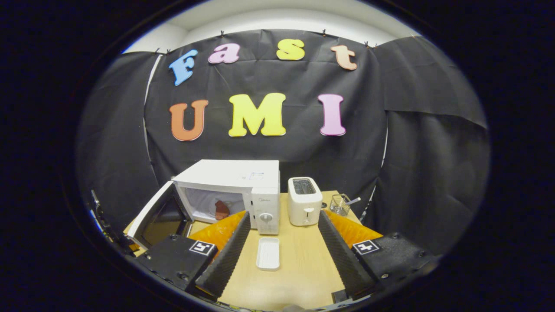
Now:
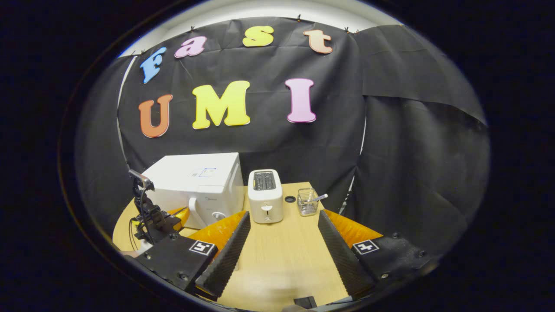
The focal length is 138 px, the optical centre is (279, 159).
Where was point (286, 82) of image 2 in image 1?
[319, 97]
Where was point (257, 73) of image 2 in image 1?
[292, 87]
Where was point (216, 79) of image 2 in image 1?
[252, 90]
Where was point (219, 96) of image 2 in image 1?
[256, 106]
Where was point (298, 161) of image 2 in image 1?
[327, 171]
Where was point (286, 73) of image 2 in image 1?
[318, 88]
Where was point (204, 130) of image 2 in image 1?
[239, 138]
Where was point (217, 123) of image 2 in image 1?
[253, 132]
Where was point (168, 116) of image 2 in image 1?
[203, 121]
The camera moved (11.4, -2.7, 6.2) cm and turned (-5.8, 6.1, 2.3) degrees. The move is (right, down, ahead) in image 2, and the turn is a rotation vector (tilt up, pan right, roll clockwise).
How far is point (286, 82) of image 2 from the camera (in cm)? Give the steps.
Same point in image 1: (319, 97)
Lens distortion: too large to triangulate
Estimated depth ≈ 69.5 cm
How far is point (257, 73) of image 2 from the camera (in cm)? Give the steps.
Same point in image 1: (292, 87)
Lens distortion: too large to triangulate
Estimated depth ≈ 67.4 cm
